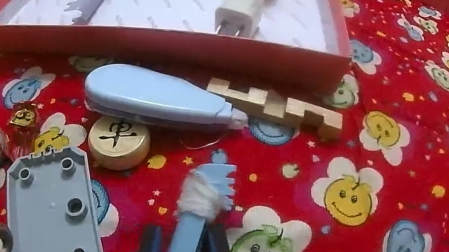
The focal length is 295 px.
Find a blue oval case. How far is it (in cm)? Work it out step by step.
Location: (157, 97)
Edges: (84, 81), (245, 119)
Apparent span = √((245 − 84)² + (119 − 81)²) = 165 px
Actual span ≈ 8.4 cm
Depth = focal length × actual span ÷ apparent span = 295 × 8.4 ÷ 165 = 15.0 cm
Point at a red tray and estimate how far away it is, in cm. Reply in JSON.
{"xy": [157, 38], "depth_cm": 15.5}
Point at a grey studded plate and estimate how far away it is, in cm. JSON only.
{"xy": [54, 219], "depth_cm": 12.6}
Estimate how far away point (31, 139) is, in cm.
15.0
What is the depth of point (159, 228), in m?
0.113
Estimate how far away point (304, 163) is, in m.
0.142
